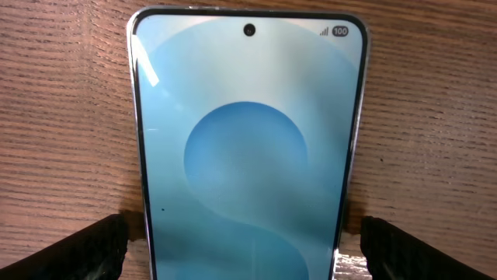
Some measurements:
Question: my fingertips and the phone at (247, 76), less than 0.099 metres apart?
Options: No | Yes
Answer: Yes

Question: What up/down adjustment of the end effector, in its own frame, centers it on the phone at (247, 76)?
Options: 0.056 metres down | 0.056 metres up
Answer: 0.056 metres up

